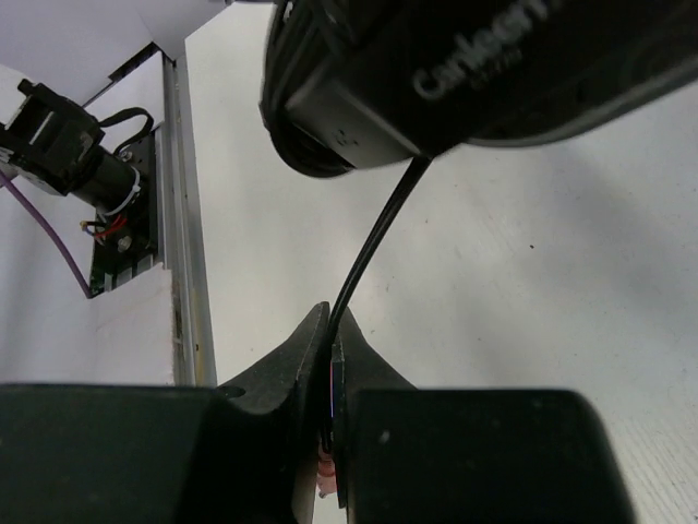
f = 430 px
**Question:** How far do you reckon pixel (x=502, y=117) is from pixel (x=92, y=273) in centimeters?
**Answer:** 52.7 cm.

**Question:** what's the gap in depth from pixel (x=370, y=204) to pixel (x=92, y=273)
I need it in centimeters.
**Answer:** 14.3 cm.

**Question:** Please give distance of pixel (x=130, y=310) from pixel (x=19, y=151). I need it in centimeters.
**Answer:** 17.4 cm.

